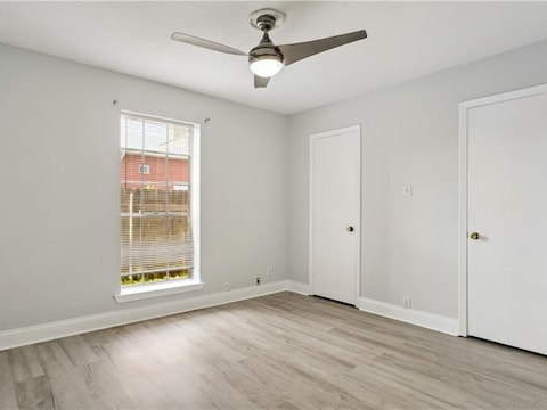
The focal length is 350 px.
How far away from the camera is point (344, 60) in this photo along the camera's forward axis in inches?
135

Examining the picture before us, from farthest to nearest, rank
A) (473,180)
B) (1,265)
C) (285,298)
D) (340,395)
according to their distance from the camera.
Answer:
1. (285,298)
2. (473,180)
3. (1,265)
4. (340,395)

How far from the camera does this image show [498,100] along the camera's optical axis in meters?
3.39

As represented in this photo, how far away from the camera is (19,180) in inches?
117

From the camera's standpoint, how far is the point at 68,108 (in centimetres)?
327

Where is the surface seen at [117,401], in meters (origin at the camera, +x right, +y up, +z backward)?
(-1.01, -1.28, -2.18)

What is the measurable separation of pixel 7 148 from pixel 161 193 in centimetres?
158

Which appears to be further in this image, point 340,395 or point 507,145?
point 507,145

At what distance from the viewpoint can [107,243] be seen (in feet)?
11.6

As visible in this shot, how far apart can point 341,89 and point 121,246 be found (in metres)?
3.16

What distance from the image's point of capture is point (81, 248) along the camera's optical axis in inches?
132

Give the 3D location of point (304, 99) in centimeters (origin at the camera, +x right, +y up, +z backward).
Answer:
(40, 140, -464)

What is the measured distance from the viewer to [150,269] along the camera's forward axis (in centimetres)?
400

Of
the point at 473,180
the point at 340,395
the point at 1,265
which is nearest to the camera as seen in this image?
the point at 340,395

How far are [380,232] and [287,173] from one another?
1770 millimetres

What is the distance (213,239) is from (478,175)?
9.92 ft

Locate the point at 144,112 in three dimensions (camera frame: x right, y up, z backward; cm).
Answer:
(-147, 105, -381)

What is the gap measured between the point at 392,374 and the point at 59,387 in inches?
95.4

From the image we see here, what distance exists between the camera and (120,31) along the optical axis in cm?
275

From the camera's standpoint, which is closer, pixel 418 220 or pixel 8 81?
pixel 8 81

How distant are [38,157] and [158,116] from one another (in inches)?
53.5

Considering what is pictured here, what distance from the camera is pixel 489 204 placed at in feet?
11.3

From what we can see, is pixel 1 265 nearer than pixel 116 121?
Yes
